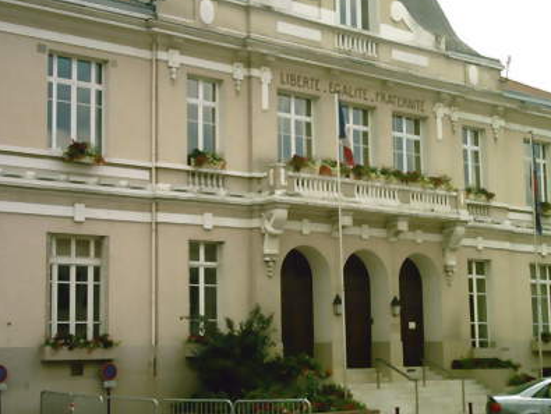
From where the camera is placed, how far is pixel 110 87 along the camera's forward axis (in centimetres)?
2699

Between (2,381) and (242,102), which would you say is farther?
(242,102)

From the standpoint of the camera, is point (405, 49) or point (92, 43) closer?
point (92, 43)

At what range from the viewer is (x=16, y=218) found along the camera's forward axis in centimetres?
2513

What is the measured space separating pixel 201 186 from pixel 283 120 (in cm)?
374

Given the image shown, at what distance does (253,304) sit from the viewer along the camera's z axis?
28.9m

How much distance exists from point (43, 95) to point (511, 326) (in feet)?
59.3

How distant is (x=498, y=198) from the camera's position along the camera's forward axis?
1431 inches

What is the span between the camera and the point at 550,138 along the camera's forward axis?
39.0m

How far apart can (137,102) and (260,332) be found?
262 inches

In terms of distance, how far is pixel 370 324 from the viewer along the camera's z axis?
106 feet

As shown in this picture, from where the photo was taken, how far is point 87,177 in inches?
1038

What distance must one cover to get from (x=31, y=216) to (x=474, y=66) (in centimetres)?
1694

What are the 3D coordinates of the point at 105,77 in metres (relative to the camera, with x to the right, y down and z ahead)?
(-4.33, -3.30, 27.20)

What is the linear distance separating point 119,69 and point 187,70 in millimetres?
2036

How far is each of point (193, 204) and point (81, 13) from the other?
565 centimetres

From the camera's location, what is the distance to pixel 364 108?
32.4 m

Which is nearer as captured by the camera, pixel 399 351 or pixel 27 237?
pixel 27 237

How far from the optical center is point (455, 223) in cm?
3302

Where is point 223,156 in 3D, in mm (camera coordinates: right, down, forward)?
(-1388, -1352, 28808)

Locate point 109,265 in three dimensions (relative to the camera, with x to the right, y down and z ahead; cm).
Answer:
(-408, 144, 2648)
